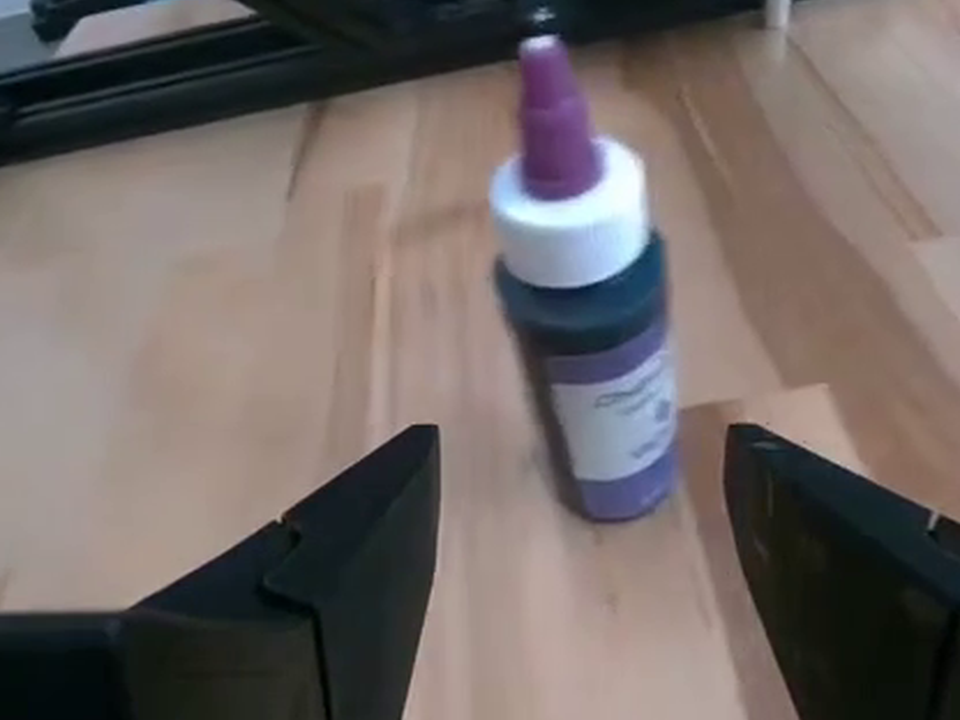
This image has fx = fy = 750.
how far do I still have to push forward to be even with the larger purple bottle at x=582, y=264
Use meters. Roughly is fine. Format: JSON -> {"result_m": 0.03}
